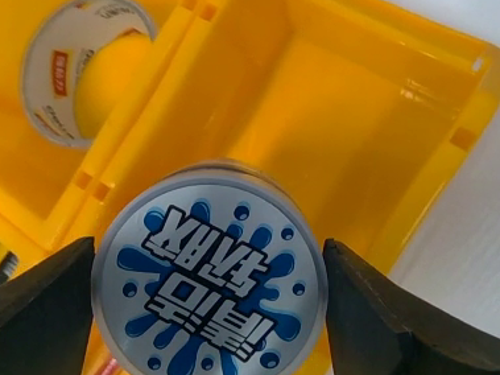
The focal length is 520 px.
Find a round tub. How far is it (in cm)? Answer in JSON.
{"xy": [207, 283], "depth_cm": 13.4}
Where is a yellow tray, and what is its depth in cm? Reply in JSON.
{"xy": [376, 127], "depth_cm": 26.1}
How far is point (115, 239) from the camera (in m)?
0.13
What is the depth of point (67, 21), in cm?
27.8
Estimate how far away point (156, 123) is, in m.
0.21
